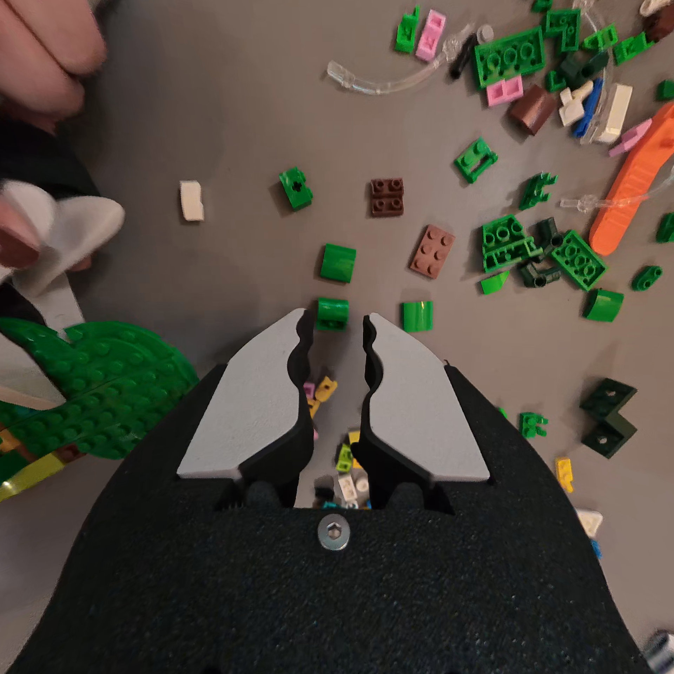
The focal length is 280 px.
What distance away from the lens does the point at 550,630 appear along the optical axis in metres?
0.040

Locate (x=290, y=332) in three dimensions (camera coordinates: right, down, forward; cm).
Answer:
(-1.8, -0.2, 10.8)

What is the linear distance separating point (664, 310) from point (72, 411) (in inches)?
11.97

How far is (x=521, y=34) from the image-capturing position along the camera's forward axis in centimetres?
13.0

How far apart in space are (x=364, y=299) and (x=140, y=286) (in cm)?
11.7

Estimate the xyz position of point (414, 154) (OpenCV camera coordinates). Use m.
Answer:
(0.039, -0.092, 0.142)

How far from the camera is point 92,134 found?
0.131 meters

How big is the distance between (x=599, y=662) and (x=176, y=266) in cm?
17.8

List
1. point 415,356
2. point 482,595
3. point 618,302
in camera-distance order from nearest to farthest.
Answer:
point 482,595 < point 415,356 < point 618,302

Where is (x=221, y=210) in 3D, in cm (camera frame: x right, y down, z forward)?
(-5.8, -6.3, 14.1)

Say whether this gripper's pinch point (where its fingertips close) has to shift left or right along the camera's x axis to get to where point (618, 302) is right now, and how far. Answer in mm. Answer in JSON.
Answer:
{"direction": "right", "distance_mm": 159}

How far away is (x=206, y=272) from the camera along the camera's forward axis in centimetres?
14.7

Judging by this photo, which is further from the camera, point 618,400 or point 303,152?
point 618,400

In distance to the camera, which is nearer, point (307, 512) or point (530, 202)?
point (307, 512)

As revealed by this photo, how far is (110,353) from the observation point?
0.340 ft

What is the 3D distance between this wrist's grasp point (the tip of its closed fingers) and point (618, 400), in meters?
0.168

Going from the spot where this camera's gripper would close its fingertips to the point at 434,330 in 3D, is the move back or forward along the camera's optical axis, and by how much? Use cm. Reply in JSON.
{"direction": "forward", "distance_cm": 1.9}

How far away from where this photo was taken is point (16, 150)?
90mm

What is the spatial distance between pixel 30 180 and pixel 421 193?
0.155m

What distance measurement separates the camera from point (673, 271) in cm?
16.3

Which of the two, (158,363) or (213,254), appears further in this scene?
(213,254)

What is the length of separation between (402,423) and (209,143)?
152 mm

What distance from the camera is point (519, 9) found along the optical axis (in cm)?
13.2

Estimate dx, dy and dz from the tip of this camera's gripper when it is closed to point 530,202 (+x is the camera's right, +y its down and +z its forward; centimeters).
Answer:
(9.8, -5.8, 0.0)

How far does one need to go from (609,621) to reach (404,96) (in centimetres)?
18.5

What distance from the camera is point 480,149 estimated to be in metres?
0.139

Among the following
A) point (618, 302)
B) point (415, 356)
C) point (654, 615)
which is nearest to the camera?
point (415, 356)
